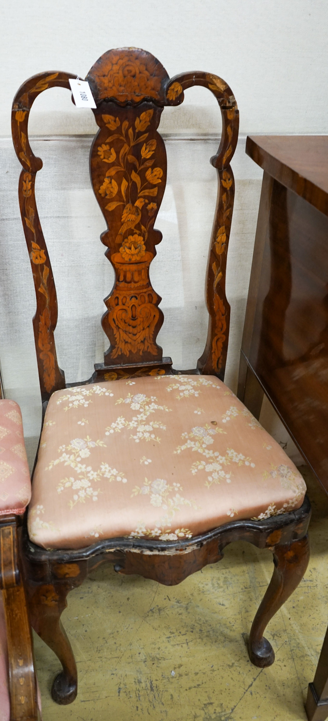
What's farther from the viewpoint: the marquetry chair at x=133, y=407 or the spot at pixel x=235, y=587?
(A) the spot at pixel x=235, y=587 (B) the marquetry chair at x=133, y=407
A
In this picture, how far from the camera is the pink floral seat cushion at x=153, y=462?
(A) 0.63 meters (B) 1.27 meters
B
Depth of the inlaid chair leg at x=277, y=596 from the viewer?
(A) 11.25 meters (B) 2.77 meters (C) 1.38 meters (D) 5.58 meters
C
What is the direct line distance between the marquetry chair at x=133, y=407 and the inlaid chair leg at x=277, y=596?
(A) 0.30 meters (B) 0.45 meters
B
